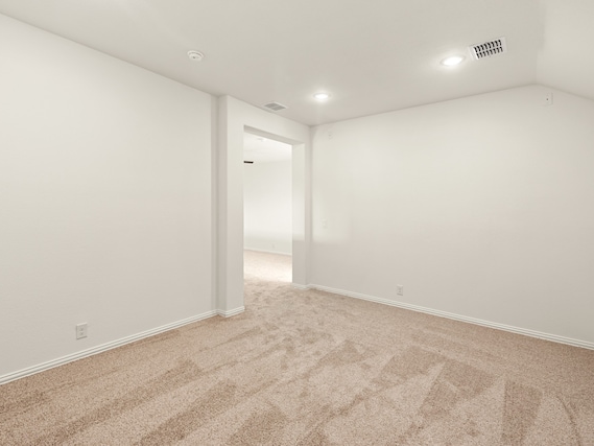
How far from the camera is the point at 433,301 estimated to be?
3919mm

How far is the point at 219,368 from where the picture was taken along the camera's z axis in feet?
8.28

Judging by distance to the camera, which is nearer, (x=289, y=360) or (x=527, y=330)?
(x=289, y=360)

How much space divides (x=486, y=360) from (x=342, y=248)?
2420mm

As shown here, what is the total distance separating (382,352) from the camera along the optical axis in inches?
112

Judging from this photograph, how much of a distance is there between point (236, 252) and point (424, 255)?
7.94 ft

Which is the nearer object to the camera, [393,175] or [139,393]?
[139,393]

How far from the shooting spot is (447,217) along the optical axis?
3.81 metres

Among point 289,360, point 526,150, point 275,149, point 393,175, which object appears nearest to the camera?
point 289,360

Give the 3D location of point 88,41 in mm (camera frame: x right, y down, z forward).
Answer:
(-1743, -1517, 2544)

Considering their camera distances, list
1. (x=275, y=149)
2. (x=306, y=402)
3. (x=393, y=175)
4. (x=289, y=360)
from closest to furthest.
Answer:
(x=306, y=402) < (x=289, y=360) < (x=393, y=175) < (x=275, y=149)

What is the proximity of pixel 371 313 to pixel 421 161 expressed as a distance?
2067 millimetres

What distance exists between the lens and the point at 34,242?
2377mm

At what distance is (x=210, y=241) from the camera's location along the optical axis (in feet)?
12.2

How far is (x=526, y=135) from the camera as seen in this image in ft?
10.7

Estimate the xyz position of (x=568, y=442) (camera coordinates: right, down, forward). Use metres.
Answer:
(1.55, 1.25, 1.76)

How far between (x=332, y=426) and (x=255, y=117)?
352cm

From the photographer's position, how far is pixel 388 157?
4.27 m

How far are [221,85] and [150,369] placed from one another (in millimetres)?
2886

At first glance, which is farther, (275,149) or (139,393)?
(275,149)

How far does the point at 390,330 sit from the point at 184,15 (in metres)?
3.44

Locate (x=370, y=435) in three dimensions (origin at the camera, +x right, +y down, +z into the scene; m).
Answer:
(0.42, 1.23, 1.79)

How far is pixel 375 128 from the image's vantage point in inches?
172
